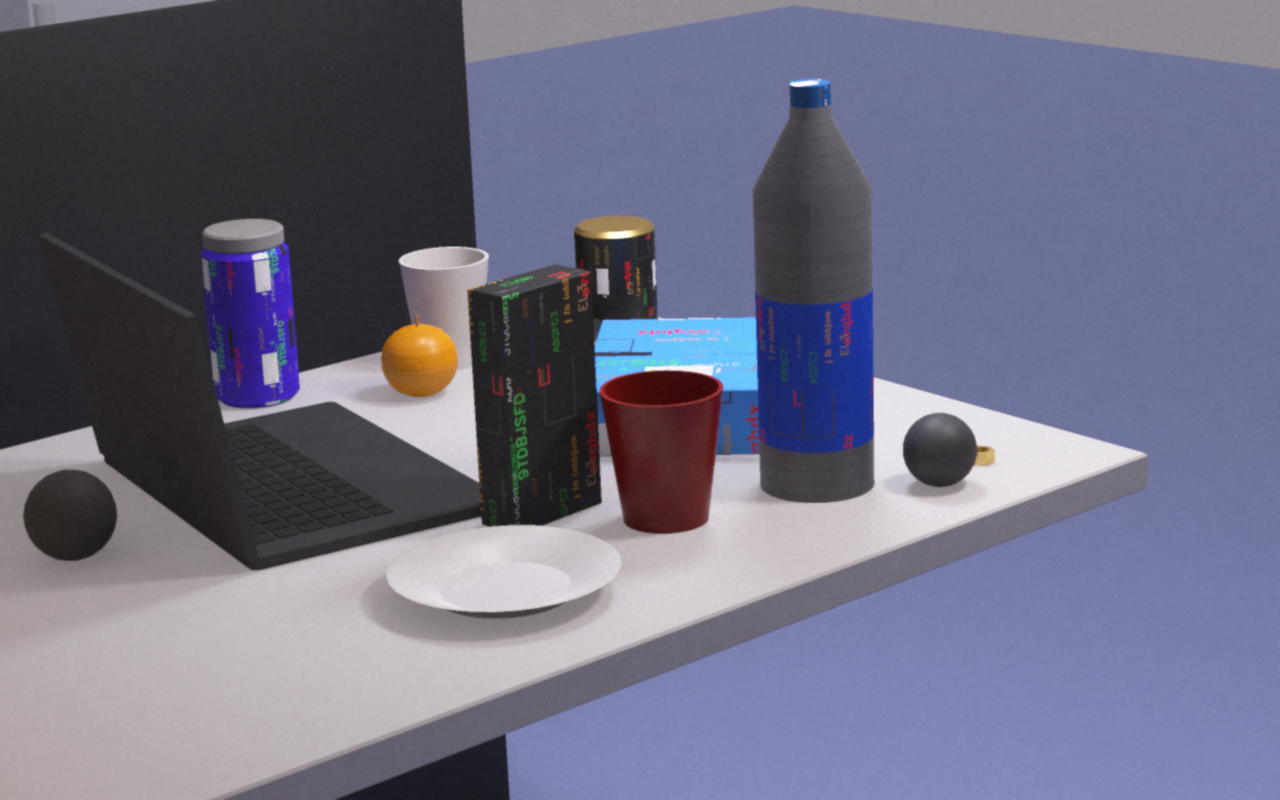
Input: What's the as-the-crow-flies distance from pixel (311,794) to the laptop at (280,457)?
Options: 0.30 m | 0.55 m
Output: 0.55 m
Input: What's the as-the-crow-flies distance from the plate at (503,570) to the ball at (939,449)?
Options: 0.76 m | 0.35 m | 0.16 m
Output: 0.35 m
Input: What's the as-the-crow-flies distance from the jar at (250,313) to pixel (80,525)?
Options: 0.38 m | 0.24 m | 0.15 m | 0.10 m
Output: 0.38 m
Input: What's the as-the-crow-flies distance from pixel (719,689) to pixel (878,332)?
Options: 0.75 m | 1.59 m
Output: 1.59 m
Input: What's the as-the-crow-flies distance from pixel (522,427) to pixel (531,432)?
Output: 0.01 m
